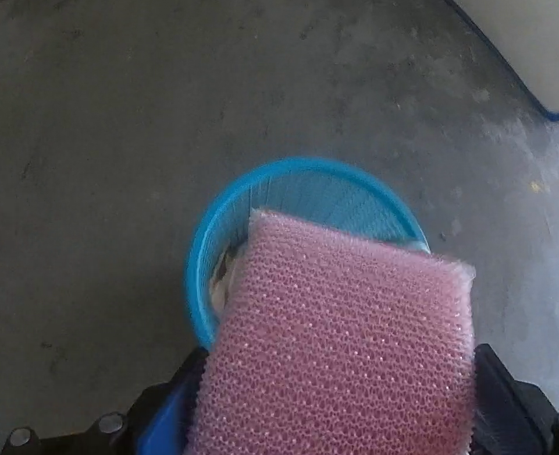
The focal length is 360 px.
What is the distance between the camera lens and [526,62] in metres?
0.759

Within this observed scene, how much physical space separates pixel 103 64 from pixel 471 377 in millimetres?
767

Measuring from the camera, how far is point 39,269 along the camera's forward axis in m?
0.484

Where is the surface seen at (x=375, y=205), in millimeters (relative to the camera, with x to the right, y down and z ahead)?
(104, -25, 380)

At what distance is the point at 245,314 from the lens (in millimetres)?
100

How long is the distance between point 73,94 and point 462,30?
1000mm

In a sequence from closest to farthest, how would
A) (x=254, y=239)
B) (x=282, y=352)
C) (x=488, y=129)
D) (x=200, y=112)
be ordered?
(x=282, y=352) < (x=254, y=239) < (x=200, y=112) < (x=488, y=129)

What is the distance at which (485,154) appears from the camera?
0.695 metres

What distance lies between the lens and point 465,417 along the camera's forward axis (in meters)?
0.081

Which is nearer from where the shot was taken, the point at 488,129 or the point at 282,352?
the point at 282,352

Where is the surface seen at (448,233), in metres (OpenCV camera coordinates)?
(0.314, 0.008, 0.616)

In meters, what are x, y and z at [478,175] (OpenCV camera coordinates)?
(0.417, -0.118, 0.672)

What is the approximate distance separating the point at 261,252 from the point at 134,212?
1.575ft

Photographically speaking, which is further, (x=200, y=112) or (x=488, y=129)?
(x=488, y=129)

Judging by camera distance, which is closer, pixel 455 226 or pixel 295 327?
pixel 295 327

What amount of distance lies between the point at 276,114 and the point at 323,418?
60.1 cm

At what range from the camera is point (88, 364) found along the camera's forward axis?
45.6 cm

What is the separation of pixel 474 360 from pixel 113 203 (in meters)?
0.558

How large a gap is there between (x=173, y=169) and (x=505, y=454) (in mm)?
576

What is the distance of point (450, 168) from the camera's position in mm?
662

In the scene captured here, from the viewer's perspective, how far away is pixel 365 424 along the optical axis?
0.268ft

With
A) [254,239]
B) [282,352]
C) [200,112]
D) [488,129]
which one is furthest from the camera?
[488,129]

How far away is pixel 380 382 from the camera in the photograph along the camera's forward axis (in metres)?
0.088
